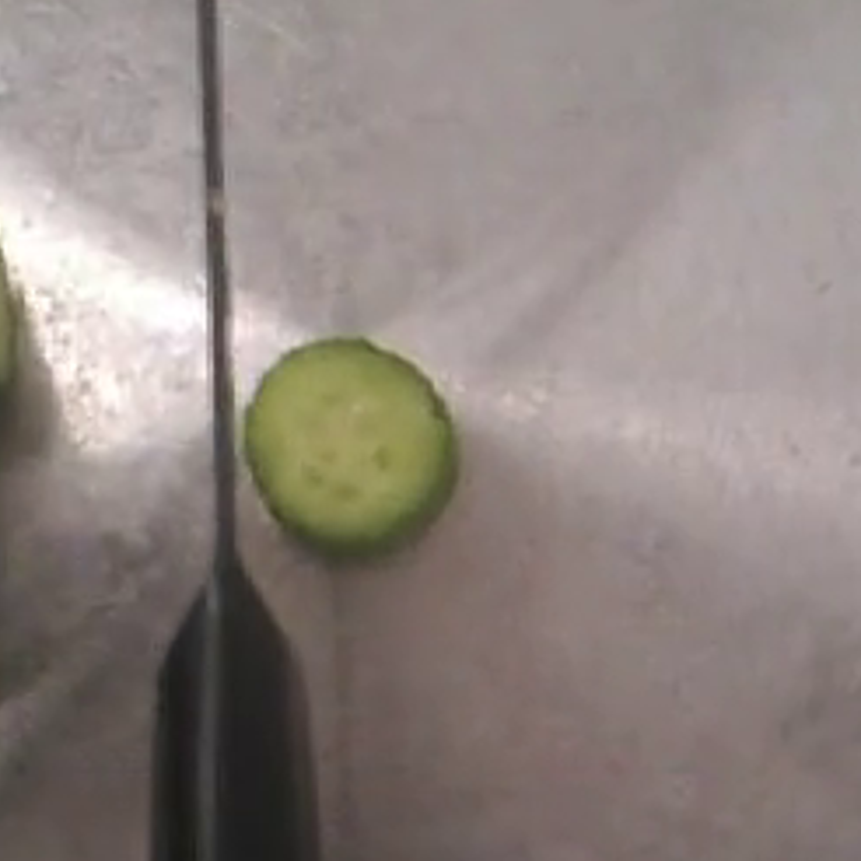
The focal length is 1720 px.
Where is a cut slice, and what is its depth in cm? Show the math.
Location: (348, 446)
Endpoints: (302, 348), (399, 543)
Apparent size = sqrt((399 - 302)^2 + (543 - 348)^2) = 218 px
Actual size: about 2.9 cm
Distance = focal length * actual size / apparent size = 1720 * 2.9 / 218 = 22.9 cm
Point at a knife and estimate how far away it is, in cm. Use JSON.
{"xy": [232, 792], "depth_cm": 12.3}
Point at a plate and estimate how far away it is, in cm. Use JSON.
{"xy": [768, 824], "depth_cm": 22.9}
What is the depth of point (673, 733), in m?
0.23
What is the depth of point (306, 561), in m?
0.25
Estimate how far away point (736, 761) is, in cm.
23.2
